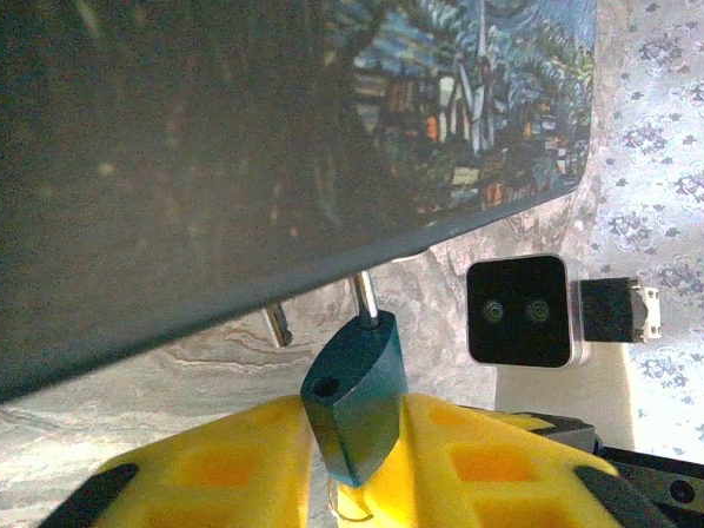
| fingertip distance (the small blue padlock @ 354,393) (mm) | 14 |
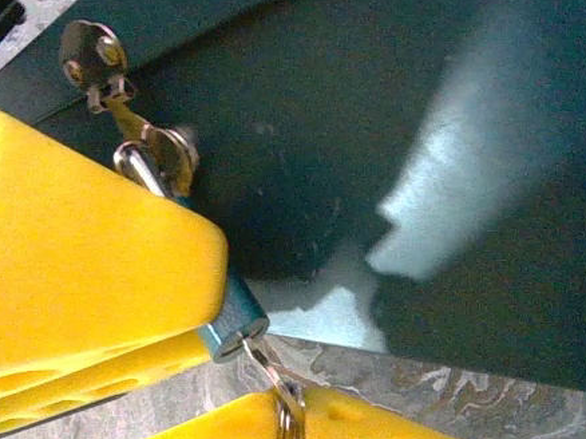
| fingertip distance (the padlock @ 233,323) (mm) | 26 |
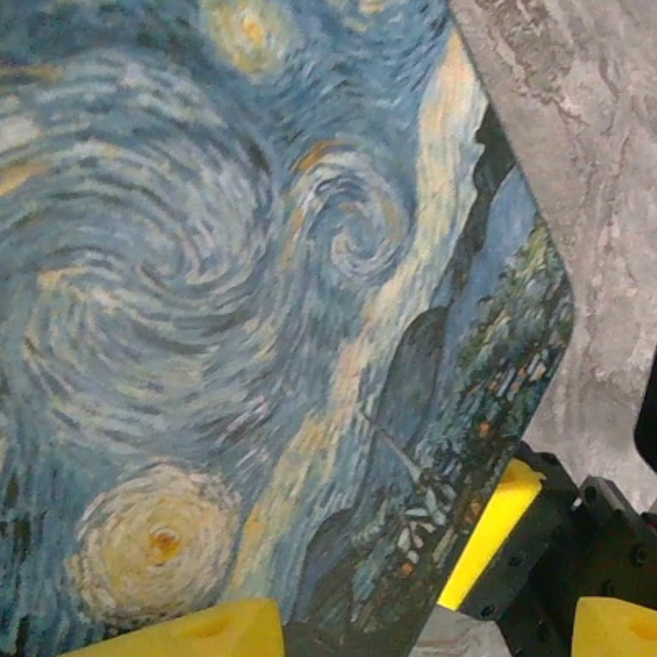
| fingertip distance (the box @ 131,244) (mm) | 67 |
